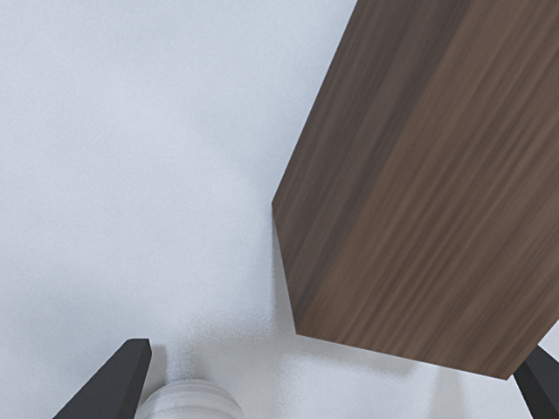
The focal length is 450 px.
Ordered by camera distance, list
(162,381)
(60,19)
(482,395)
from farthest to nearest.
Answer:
1. (482,395)
2. (162,381)
3. (60,19)

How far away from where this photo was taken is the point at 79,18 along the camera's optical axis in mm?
103

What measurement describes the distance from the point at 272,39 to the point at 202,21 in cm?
1.7

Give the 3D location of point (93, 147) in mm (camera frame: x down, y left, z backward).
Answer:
(-16, 48, -117)

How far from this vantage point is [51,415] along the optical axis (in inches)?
6.42

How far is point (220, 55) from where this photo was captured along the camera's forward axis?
0.110 meters

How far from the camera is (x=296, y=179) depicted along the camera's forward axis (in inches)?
4.44

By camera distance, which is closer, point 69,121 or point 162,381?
point 69,121

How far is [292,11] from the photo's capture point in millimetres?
107

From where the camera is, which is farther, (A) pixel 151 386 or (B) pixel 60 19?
(A) pixel 151 386

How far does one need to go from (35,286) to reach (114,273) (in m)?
0.024

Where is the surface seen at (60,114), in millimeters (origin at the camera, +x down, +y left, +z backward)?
(-24, 54, -112)

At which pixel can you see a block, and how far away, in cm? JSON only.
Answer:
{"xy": [430, 186], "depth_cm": 7.2}

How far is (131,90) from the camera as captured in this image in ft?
0.365

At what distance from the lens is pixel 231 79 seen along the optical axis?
113 millimetres

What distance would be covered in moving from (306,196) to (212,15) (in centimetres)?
4.8

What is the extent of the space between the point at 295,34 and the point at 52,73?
0.059m

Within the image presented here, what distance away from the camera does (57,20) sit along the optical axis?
10.2 centimetres
